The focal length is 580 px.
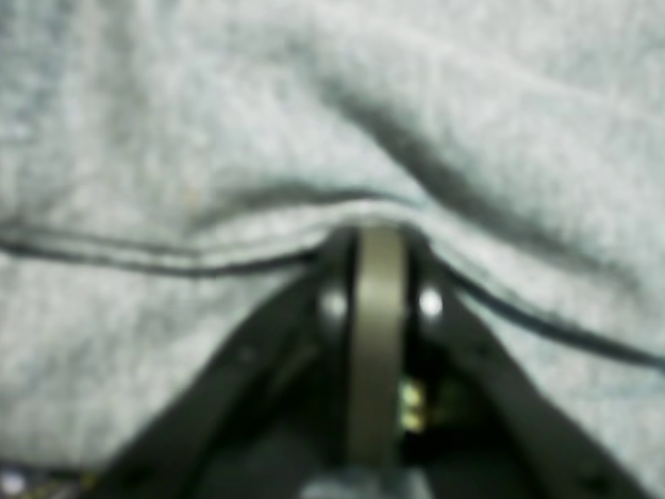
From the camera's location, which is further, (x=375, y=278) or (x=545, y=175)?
(x=545, y=175)

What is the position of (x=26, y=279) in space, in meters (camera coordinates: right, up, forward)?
(-0.054, -0.006, 0.104)

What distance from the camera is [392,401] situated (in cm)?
9.4

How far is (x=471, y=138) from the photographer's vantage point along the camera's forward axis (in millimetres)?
115

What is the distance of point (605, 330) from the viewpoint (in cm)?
11.9

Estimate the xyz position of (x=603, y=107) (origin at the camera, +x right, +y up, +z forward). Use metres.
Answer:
(0.059, 0.031, 0.125)

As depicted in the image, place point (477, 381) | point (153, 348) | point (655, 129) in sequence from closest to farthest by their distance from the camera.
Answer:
point (477, 381), point (153, 348), point (655, 129)

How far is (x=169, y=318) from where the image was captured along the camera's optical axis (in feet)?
0.353

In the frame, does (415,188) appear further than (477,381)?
Yes

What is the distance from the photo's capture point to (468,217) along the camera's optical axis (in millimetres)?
119

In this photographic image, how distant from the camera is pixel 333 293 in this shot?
96 mm

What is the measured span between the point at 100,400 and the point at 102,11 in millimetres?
69

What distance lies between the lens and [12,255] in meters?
0.105

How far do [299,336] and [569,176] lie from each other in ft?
0.224

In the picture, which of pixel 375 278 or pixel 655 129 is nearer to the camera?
pixel 375 278

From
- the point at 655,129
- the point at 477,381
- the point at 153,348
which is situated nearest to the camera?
the point at 477,381

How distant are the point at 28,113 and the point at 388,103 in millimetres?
64

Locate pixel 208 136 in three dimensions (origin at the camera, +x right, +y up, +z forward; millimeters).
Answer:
(-22, 20, 107)

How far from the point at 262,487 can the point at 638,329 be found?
8.8 centimetres

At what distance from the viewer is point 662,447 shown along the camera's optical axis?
0.123 meters

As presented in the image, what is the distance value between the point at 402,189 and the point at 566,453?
0.211 feet

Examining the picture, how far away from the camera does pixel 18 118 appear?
105 millimetres
